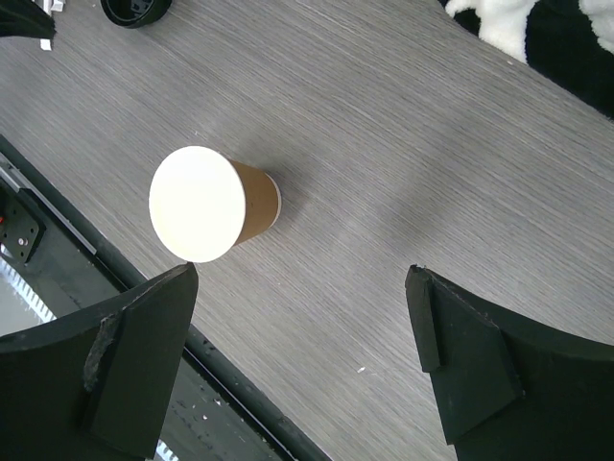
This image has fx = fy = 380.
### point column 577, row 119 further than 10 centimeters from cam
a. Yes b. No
a

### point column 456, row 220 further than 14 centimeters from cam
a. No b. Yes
b

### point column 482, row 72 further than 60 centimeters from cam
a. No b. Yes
a

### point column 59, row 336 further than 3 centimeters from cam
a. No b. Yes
b

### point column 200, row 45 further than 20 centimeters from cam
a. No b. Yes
b

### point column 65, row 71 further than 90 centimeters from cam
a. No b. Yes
a

